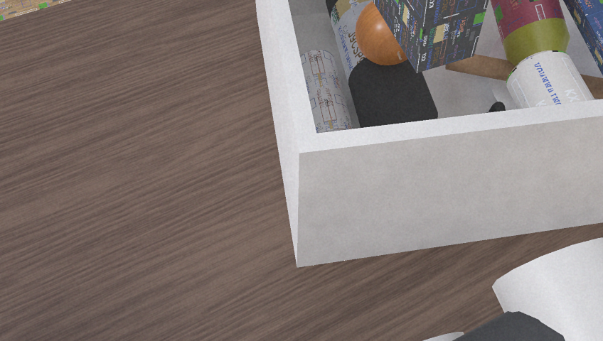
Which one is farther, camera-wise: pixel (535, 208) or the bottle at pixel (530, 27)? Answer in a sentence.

Ranking pixel (535, 208) and the bottle at pixel (530, 27) by depth, the farther comes out as the bottle at pixel (530, 27).

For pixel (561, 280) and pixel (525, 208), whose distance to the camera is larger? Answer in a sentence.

Looking at pixel (561, 280) and pixel (525, 208), the one further back is pixel (525, 208).

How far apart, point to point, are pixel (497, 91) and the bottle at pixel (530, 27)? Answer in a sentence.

A string stretched from pixel (497, 91) to the bottle at pixel (530, 27) would measure 0.09 metres.

